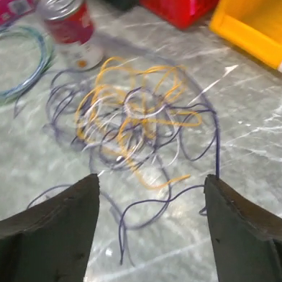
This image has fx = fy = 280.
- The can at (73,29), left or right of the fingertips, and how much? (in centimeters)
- For the can at (73,29): 11.4 cm left.
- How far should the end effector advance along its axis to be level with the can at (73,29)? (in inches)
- I'd say 10.9 in.
